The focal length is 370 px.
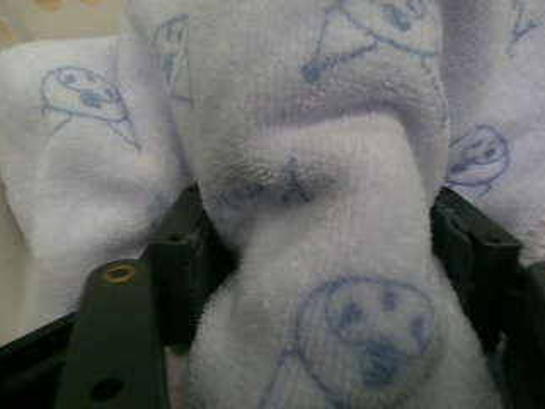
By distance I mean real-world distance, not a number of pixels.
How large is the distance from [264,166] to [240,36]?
25 millimetres

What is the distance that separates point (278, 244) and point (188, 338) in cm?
2.8

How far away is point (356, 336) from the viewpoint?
5.9 cm

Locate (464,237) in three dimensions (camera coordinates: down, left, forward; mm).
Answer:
(7, -41, 77)

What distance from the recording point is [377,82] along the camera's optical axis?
0.221ft

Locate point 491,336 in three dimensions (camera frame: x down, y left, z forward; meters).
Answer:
(0.027, -0.045, 0.075)

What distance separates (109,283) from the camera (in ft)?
0.223

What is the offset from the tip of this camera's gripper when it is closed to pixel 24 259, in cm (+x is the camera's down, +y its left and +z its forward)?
(1.1, 9.2, 0.7)

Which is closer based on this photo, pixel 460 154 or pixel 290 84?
pixel 290 84

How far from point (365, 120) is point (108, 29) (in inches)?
4.58

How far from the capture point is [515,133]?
9.5 centimetres

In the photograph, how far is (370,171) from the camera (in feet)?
0.211

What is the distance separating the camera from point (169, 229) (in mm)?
79

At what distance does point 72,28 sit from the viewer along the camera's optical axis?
0.456ft

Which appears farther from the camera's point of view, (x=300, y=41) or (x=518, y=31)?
(x=518, y=31)

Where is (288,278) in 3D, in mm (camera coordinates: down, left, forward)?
(13, -3, 64)

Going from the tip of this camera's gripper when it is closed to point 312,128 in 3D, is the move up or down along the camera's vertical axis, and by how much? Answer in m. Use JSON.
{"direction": "up", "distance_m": 0.021}

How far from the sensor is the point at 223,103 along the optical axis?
7.1cm

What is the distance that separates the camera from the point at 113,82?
102 mm

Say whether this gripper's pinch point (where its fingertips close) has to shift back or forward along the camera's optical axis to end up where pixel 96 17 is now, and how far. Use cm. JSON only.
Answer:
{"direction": "forward", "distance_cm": 2.4}

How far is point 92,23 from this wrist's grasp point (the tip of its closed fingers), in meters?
0.111

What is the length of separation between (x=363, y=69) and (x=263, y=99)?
0.019 meters

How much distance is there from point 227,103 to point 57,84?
5.6 cm

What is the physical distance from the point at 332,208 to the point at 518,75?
0.071 meters

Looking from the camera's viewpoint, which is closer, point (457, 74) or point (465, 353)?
point (465, 353)
